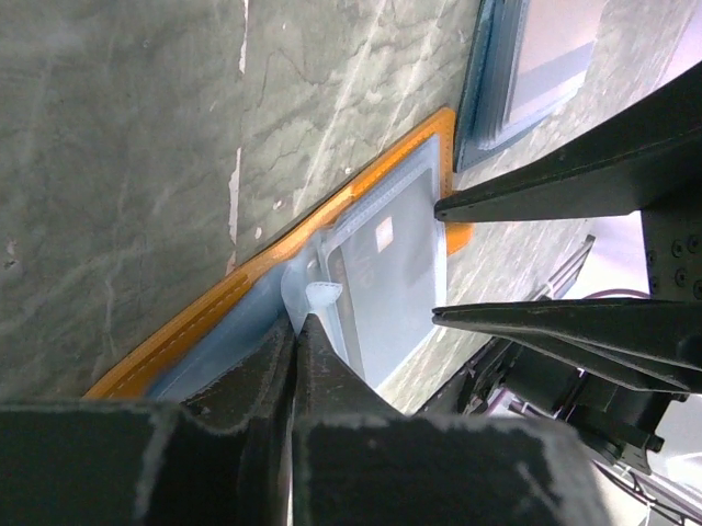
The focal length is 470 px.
Looking at this photo, is the point at 298,355 or the point at 467,100 farther from where the picture was taken? -> I'd go with the point at 467,100.
depth from camera for the point at 74,147
No need to be exact. -> It's about 77 mm away.
how far away is the point at 383,355 from the camera in this shot
No need to be exact. -> It's roughly 195 mm from the lens.
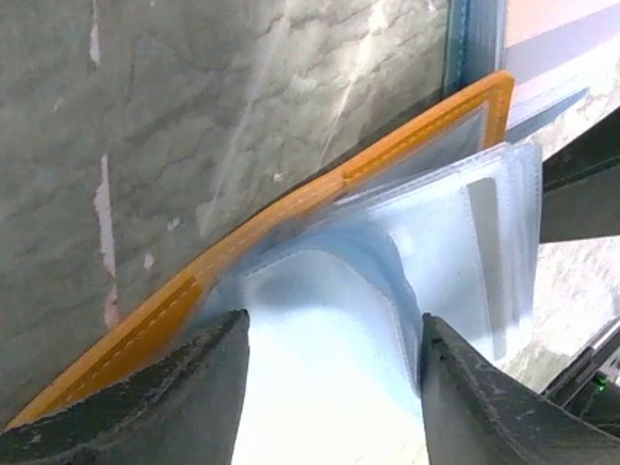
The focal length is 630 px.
Looking at this photo, is the point at 291,339 or the point at 472,404 farther from where the picture was taken? -> I'd go with the point at 291,339.
depth from camera for the point at 606,263
No need to be exact. -> It's about 400 mm away.
how far away is the point at 474,22 from the camera in this shot
No need to be exact. -> It's roughly 170 mm from the lens.
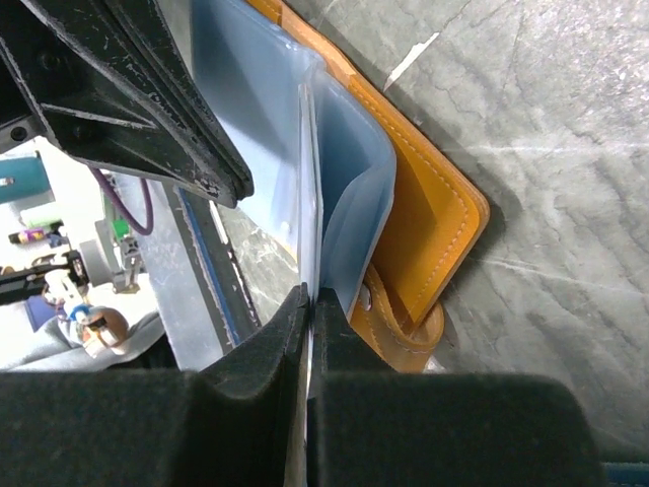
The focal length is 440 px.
Looking at this photo, is the point at 179,294 or the point at 516,325 farther from where the picture was taken? -> I'd go with the point at 179,294.
depth from camera for the point at 34,180
No need to be exact. -> It's about 2448 mm away.
how far away is the point at 64,194 from the camera in this shot
No need to be exact. -> It's roughly 2430 mm from the lens.
